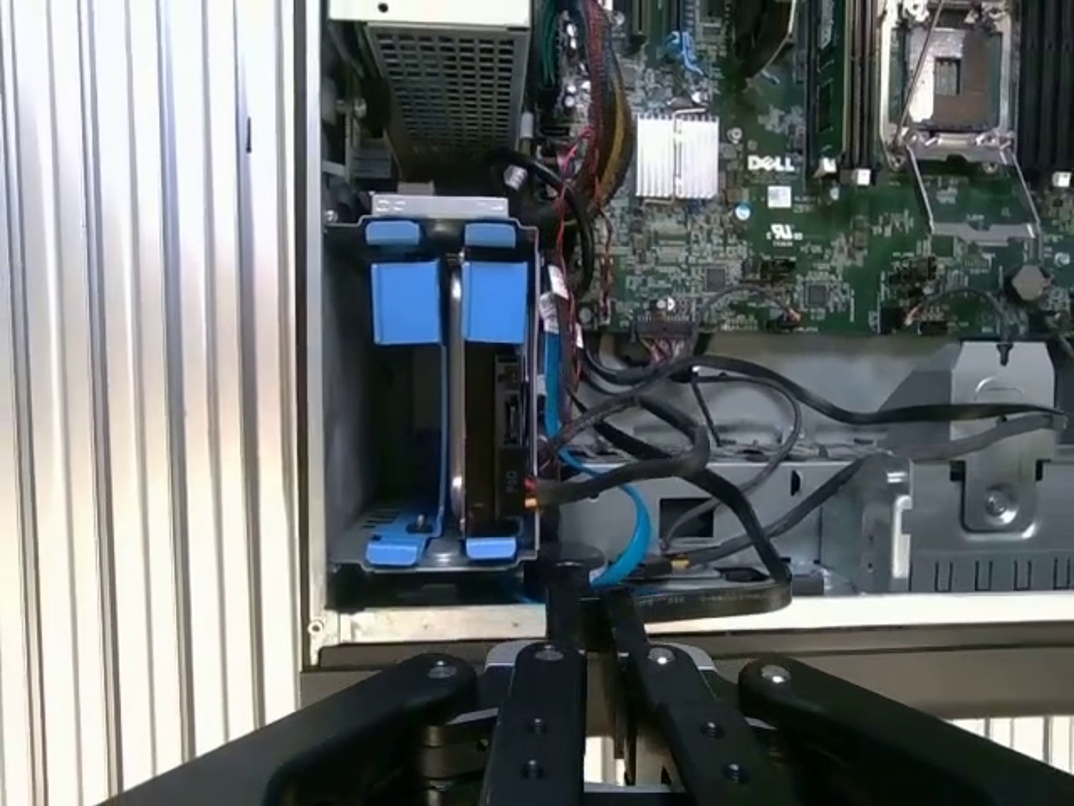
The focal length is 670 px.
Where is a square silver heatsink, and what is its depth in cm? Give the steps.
Position in the image: (677, 167)
Edge pixels: (677, 115), (677, 198)
Span in pixels = 198 - 115 = 83 px
Real span ≈ 4.4 cm
Distance from the camera = focal length * real span / span in pixels = 670 * 4.4 / 83 = 35.5 cm
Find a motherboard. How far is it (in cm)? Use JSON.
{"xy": [856, 158], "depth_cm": 35.4}
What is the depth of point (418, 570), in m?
0.22
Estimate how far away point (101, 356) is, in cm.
35.5
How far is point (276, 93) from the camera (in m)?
0.36
